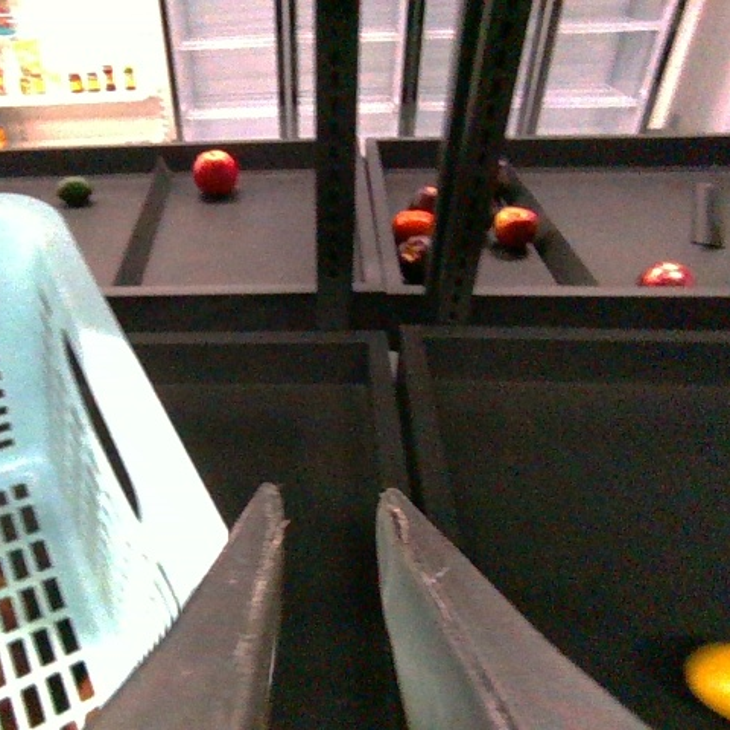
Suppose the lens faces north horizontally: is the red apple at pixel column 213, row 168 more to the west or east of the image centre?
a) west
b) east
-> a
Would tapping the red apple from the right move it closer to the middle of the image?
a) no
b) yes
-> a
